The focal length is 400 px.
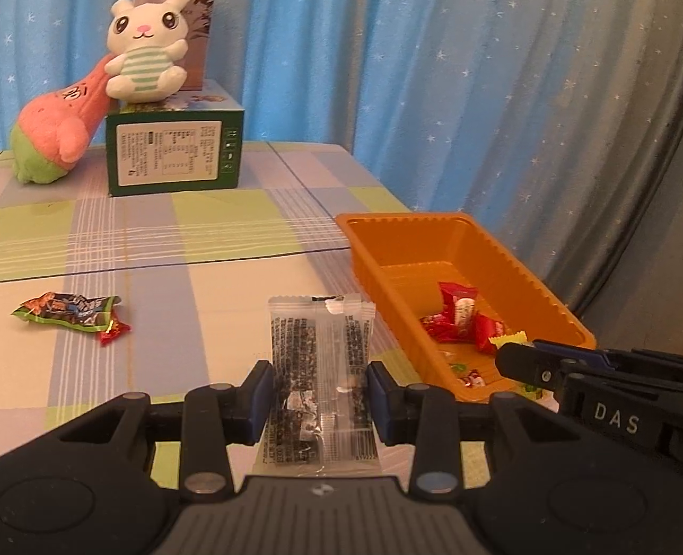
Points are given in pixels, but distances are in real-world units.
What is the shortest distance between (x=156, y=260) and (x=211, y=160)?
196 millimetres

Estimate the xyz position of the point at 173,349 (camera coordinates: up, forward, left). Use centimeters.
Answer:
(-6.5, 33.0, 15.1)

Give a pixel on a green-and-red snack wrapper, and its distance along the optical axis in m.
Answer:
(67, 311), 0.302 m

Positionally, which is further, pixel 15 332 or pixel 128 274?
pixel 128 274

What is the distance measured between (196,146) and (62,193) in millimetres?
223

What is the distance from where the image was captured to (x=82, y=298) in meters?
0.32

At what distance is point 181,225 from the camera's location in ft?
1.57

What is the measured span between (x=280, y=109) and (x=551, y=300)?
72.5cm

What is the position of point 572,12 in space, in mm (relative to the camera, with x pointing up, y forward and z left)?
(669, 711, -601)

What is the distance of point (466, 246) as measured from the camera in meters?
0.53

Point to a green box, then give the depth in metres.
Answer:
(172,155), 0.507 metres

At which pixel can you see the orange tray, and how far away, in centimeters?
(501,255), 47.8 centimeters

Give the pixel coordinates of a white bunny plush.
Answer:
[146,59]

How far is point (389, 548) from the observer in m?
0.05

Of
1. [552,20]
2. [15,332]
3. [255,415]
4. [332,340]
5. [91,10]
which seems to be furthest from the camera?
[552,20]

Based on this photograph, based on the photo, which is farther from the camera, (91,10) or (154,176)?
(91,10)

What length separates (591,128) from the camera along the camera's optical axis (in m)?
0.89

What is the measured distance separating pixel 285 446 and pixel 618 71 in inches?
45.95

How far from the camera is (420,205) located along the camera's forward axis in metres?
1.01

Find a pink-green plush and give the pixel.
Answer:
(57, 140)

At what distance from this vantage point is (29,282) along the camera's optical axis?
33.4cm

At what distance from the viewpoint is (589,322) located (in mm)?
1172

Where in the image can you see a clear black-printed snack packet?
[321,362]
